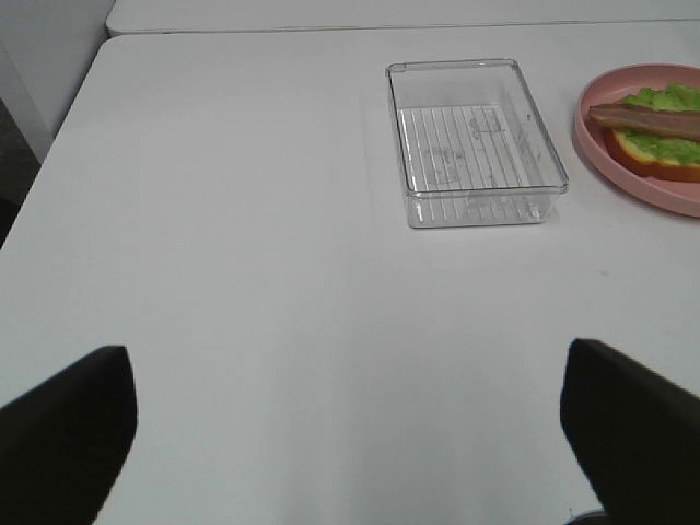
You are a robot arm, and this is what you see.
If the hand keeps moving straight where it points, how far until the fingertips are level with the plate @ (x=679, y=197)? about 33.5 cm
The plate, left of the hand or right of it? right
